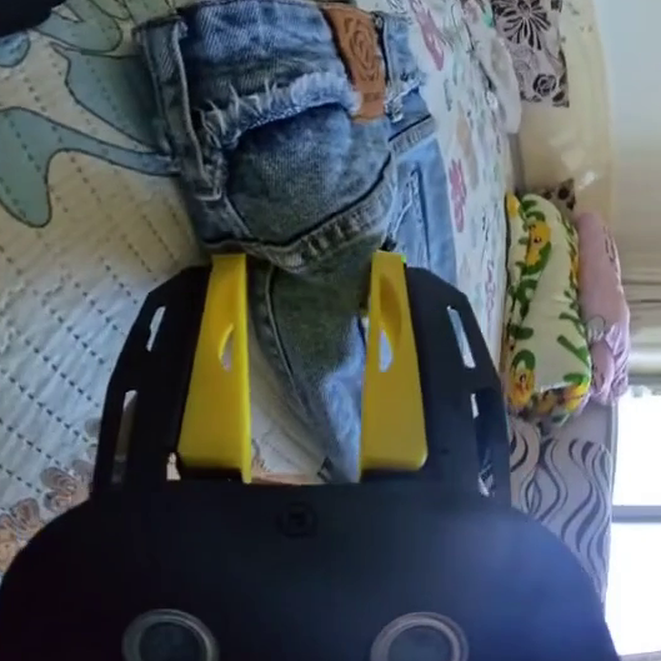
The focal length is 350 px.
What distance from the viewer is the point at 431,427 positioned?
74 millimetres

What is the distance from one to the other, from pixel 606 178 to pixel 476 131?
56.71 inches

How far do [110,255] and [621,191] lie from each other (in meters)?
2.354

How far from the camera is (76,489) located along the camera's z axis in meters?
0.110

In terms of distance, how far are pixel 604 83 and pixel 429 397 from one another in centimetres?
206.9

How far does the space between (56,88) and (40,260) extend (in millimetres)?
64

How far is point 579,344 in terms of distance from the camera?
3.482 feet

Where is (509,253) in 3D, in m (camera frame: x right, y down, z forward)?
(0.659, -0.254, 1.177)

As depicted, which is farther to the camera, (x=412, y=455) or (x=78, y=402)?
(x=78, y=402)

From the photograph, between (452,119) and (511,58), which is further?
(511,58)

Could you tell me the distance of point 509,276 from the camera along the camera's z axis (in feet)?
3.963

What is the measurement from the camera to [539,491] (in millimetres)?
1069

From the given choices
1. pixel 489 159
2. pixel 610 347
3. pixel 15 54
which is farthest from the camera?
pixel 610 347

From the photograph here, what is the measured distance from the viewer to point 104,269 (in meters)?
0.112

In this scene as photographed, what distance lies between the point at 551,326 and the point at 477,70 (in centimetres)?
88.8

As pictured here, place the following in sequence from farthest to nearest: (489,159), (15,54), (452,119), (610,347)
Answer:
(610,347) > (489,159) > (452,119) > (15,54)

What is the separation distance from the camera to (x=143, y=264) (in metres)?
0.125

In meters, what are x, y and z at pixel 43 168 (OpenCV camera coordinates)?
(-0.099, -0.049, 0.085)

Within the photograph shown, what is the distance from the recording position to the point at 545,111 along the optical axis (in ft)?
4.326

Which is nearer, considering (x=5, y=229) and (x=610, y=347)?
(x=5, y=229)

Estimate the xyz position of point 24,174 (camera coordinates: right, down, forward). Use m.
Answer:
(-0.102, -0.045, 0.080)

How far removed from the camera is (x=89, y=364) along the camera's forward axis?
4.39 inches

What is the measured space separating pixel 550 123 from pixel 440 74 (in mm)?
1447
